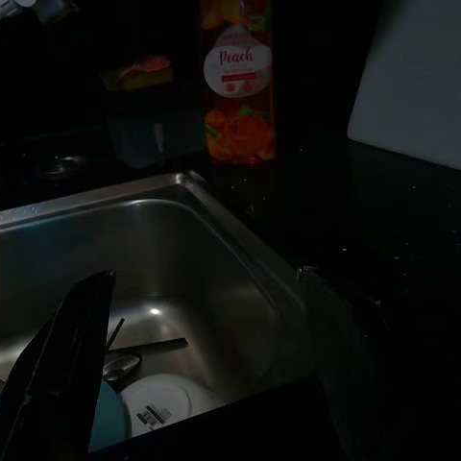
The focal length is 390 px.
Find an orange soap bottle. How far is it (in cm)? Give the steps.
Position in the image: (236, 26)
Endpoints: (205, 82), (272, 80)
Size in pixels = √((272 - 205)² + (82 - 80)²) = 67 px
Real size ≈ 7.8 cm
Depth = focal length × real size / size in pixels = 390 × 7.8 / 67 = 45.4 cm
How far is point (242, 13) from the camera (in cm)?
42.3
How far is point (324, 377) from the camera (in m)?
0.09
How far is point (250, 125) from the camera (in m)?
0.47
